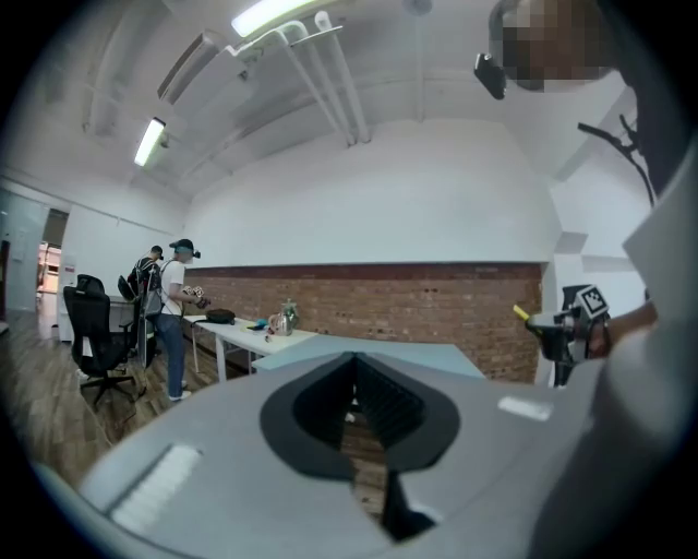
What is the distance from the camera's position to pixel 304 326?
1574 mm

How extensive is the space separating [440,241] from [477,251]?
0.306 metres

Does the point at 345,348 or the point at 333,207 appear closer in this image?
the point at 345,348

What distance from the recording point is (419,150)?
1.320 metres

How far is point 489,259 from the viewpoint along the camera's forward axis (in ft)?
3.460

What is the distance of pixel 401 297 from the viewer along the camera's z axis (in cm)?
135.1

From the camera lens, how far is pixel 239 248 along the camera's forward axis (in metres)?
1.829

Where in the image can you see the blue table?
[371, 353]

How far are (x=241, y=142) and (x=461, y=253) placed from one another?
2.916m

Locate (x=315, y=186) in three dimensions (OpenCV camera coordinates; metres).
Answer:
(-0.361, -0.934, 1.595)

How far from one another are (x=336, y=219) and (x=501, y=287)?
5.142 ft

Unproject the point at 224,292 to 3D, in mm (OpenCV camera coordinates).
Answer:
(-1790, 239, 2016)

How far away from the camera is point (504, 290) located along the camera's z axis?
3.605 feet

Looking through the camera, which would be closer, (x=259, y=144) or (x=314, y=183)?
(x=314, y=183)

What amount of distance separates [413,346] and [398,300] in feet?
1.283

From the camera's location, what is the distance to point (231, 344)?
1.460 metres

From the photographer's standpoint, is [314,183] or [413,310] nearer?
[413,310]

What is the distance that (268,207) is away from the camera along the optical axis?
175.5cm
